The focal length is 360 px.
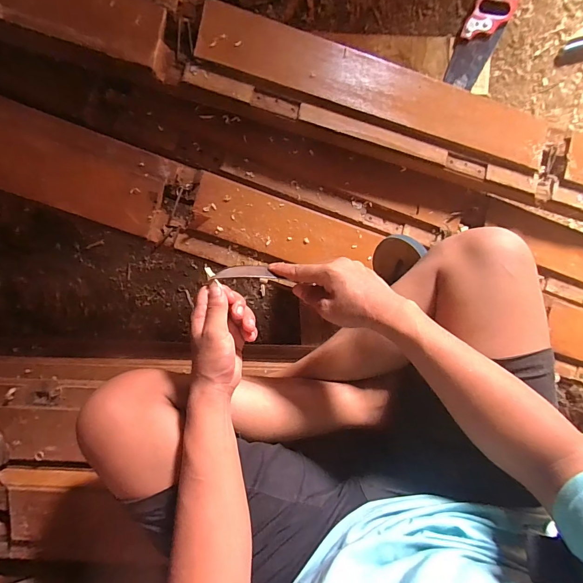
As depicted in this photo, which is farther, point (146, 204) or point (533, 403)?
point (146, 204)

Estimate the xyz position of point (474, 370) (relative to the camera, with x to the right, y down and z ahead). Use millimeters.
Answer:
(181, 80, 360)

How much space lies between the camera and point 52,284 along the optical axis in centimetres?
94.0

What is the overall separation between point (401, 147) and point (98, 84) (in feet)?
1.686

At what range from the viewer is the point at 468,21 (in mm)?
920

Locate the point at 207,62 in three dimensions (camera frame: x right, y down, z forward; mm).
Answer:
(-126, -340, 550)

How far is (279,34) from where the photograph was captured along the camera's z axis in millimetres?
566

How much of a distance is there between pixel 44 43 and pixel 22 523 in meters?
0.745

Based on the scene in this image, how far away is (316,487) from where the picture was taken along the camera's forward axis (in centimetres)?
42.7

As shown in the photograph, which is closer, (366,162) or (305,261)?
(305,261)

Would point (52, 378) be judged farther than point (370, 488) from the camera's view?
Yes

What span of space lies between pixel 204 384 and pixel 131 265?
66.7cm

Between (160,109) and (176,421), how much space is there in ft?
1.624

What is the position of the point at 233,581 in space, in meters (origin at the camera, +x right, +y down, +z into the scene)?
(-0.053, 0.265, 0.315)

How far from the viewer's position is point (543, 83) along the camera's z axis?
0.918m

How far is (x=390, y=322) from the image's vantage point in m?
0.383

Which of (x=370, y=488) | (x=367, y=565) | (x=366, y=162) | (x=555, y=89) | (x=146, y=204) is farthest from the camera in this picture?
(x=555, y=89)

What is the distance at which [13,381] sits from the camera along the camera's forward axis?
0.597 m

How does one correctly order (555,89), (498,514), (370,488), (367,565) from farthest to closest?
(555,89) > (370,488) > (498,514) > (367,565)

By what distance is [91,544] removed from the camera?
542 millimetres

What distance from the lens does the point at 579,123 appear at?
908mm

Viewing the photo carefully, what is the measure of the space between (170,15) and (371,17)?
61.9cm

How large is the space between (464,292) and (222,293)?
0.923ft
